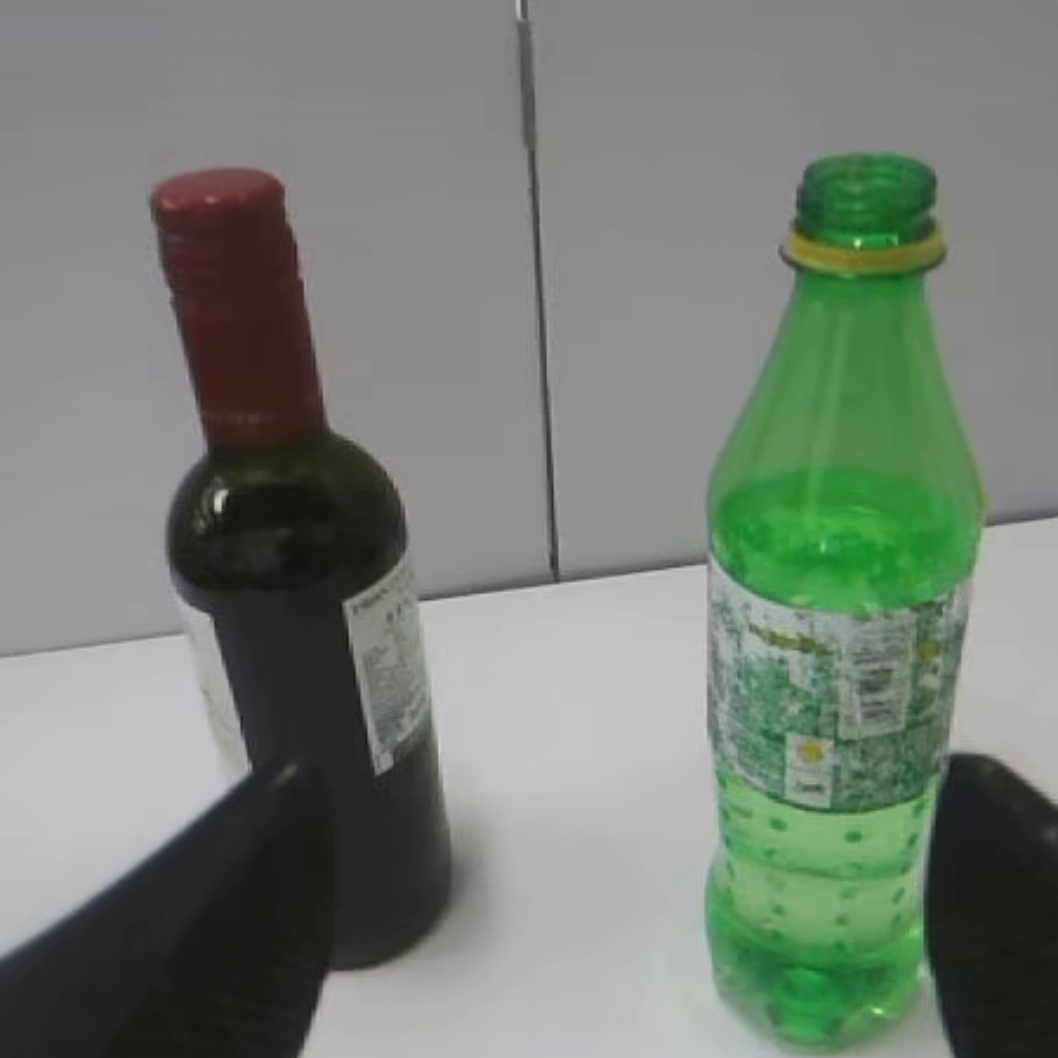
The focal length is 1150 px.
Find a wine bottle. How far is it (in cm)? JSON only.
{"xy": [291, 592], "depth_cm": 27.0}
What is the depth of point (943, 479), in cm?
22.6
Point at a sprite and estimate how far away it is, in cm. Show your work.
Location: (842, 635)
Edge pixels: (707, 601), (966, 602)
Size in pixels = √((966 − 707)² + (602 − 601)²) = 259 px
Physical size ≈ 5.4 cm
Depth = focal length × physical size / size in pixels = 1150 × 5.4 / 259 = 24.0 cm
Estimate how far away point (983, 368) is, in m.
0.49
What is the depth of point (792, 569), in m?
0.23
